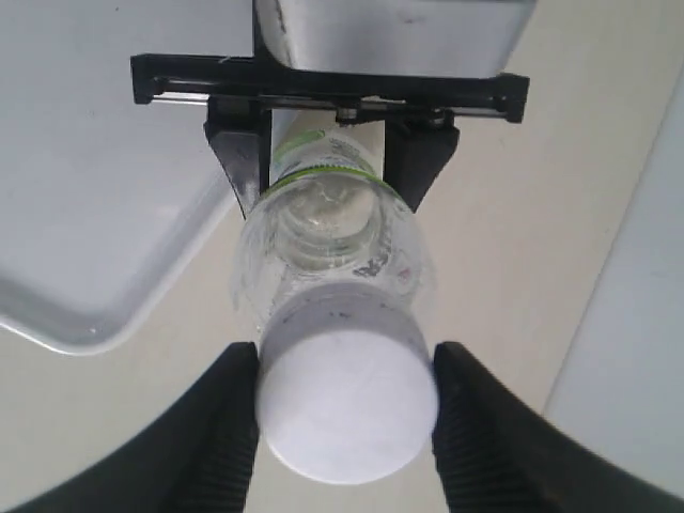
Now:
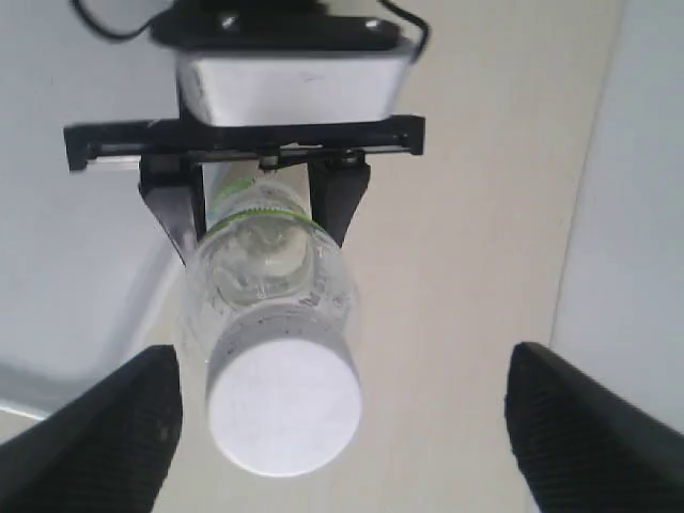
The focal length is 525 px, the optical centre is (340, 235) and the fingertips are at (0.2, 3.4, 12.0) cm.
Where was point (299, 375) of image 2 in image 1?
[367, 376]
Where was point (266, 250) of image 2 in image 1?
[330, 210]
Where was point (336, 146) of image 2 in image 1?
[423, 104]
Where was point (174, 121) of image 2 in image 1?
[248, 59]
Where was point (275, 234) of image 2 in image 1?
[340, 193]
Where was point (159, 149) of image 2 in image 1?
[229, 88]
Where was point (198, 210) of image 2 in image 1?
[264, 159]
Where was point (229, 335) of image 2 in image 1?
[291, 306]
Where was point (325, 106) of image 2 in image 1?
[423, 55]
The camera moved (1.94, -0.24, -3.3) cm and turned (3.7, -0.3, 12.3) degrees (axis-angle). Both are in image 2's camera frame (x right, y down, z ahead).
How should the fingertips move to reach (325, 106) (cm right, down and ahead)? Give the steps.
Same point in image 1: (423, 55)
Lens distortion: small
Corrected for the turn = (423, 55) rotated by (-3.7, 0.3, -12.3) degrees = (388, 78)
Parallax in x = 388 - 325 = 63 px
Pixels from centre = 388 - 340 = 48 px
Depth = (focal length · move right - pixels from centre · move ahead) / parallax = (525 · 1.94 - 48 · (-3.3)) / 63 = (1018.5 - (-158.4)) / 63 = 1176.9 / 63 = 18.7 cm
Right of the camera = (x - centre x) · depth / focal length = (325 - 340) · 18.7 / 525 = -0.5 cm
Down from the camera = (y - centre y) · depth / focal length = (106 - 235) · 18.7 / 525 = -4.6 cm
From the fingertips = (right, down, depth) - fingertips = (-0.5, -4.6, 18.7) - (0.2, 3.4, 12.0) = (-0.7, -8.0, 6.7) cm
If I closed now, would that point be between the fingertips? no
